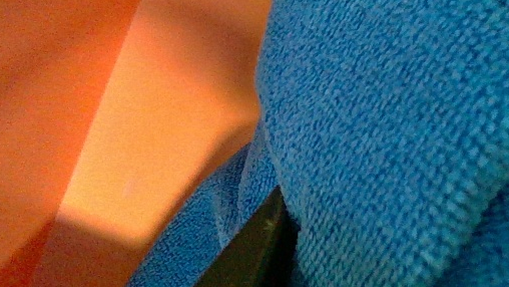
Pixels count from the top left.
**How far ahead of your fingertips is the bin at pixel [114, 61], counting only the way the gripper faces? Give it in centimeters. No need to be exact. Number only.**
9

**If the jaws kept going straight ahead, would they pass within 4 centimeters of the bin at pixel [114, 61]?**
Nope

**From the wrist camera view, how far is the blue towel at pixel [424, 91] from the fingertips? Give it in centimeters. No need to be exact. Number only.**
5

